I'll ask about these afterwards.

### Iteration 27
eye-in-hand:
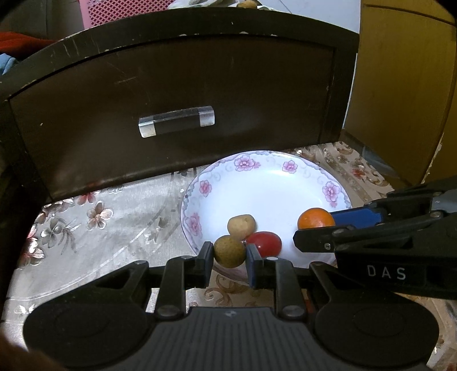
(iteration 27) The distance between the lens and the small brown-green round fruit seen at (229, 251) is 14 centimeters.

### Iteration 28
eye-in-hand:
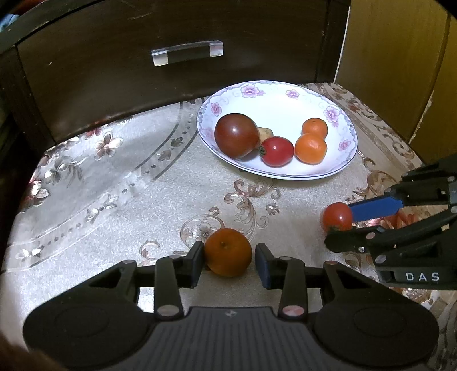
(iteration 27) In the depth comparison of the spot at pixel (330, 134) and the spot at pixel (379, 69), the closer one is the spot at pixel (330, 134).
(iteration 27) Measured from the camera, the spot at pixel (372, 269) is 8 centimeters away.

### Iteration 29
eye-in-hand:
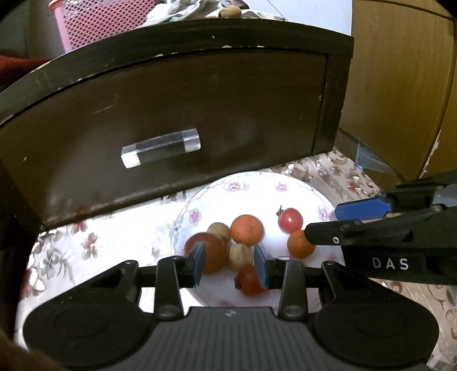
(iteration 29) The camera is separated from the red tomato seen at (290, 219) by 22 centimeters.
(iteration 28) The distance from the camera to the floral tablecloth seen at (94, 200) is 19 centimeters.
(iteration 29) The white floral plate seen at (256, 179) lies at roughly 26 centimeters from the camera.
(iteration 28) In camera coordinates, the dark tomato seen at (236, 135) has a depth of 18 centimeters.
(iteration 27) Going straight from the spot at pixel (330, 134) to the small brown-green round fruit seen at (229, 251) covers 29 centimeters.
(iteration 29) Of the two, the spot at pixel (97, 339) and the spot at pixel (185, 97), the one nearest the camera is the spot at pixel (97, 339).
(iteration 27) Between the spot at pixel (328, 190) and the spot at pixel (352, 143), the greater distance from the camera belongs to the spot at pixel (352, 143).
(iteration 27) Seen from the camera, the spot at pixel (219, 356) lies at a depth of 4 centimeters.
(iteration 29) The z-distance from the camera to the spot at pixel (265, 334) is 5 centimeters.
